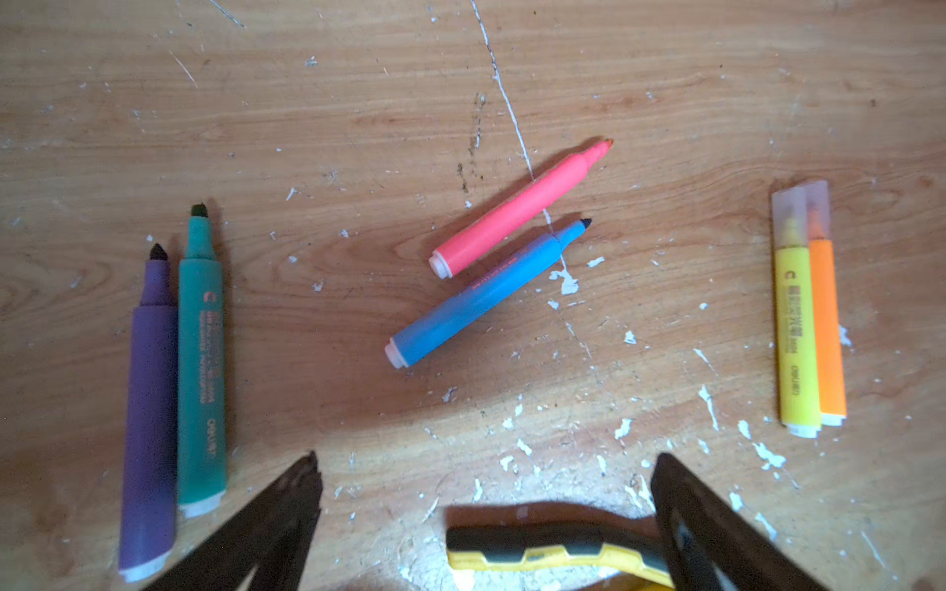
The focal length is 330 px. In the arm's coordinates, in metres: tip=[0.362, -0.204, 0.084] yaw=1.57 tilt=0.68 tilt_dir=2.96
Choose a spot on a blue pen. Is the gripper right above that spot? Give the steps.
Blue pen: at (455, 314)
Going straight down, the gripper lands at: (456, 425)
Gap right in the image ≈ -0.003 m
Gap up in the image ≈ 0.049 m
Image right, in the arm's axes = (cos(yaw), sin(yaw)) = (cos(1.57), sin(1.57)) = (0.001, 1.000)
Image up, in the arm's axes = (-sin(yaw), cos(yaw)) = (-1.000, 0.001)
Move = gap right × image right + gap up × image up = -0.003 × (0.001, 1.000) + 0.049 × (-1.000, 0.001) = (-0.049, -0.003) m
Target = tip + move = (0.362, -0.204) + (-0.049, -0.003) = (0.313, -0.207) m
Length of the move = √((-0.049)² + (-0.003)²) = 0.049 m
Lined up (within 0.02 m)? 0.049 ≥ 0.02, so no
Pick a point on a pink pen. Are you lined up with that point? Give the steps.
Pink pen: at (455, 255)
Going straight down, the gripper lands at: (456, 425)
Gap right in the image ≈ -0.003 m
Gap up in the image ≈ 0.076 m
Image right, in the arm's axes = (cos(yaw), sin(yaw)) = (cos(1.57), sin(1.57)) = (0.001, 1.000)
Image up, in the arm's axes = (-sin(yaw), cos(yaw)) = (-1.000, 0.001)
Move = gap right × image right + gap up × image up = -0.003 × (0.001, 1.000) + 0.076 × (-1.000, 0.001) = (-0.076, -0.003) m
Target = tip + move = (0.362, -0.204) + (-0.076, -0.003) = (0.286, -0.207) m
Length of the move = √((-0.076)² + (-0.003)²) = 0.076 m
Lined up (within 0.02 m)? 0.076 ≥ 0.02, so no
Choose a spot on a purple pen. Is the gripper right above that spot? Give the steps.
Purple pen: at (149, 491)
Going straight down, the gripper lands at: (456, 425)
Gap right in the image ≈ -0.122 m
Gap up in the image ≈ -0.018 m
Image right, in the arm's axes = (cos(yaw), sin(yaw)) = (cos(1.57), sin(1.57)) = (0.001, 1.000)
Image up, in the arm's axes = (-sin(yaw), cos(yaw)) = (-1.000, 0.001)
Move = gap right × image right + gap up × image up = -0.122 × (0.001, 1.000) + (-0.018) × (-1.000, 0.001) = (0.018, -0.122) m
Target = tip + move = (0.362, -0.204) + (0.018, -0.122) = (0.380, -0.326) m
Length of the move = √(0.018² + (-0.122)²) = 0.123 m
Lined up (within 0.02 m)? 0.123 ≥ 0.02, so no
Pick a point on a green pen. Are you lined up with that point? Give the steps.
Green pen: at (202, 446)
Going straight down, the gripper lands at: (456, 425)
Gap right in the image ≈ -0.105 m
Gap up in the image ≈ -0.003 m
Image right, in the arm's axes = (cos(yaw), sin(yaw)) = (cos(1.57), sin(1.57)) = (0.001, 1.000)
Image up, in the arm's axes = (-sin(yaw), cos(yaw)) = (-1.000, 0.001)
Move = gap right × image right + gap up × image up = -0.105 × (0.001, 1.000) + (-0.003) × (-1.000, 0.001) = (0.003, -0.105) m
Target = tip + move = (0.362, -0.204) + (0.003, -0.105) = (0.365, -0.309) m
Length of the move = √(0.003² + (-0.105)²) = 0.105 m
Lined up (within 0.02 m)? 0.105 ≥ 0.02, so no
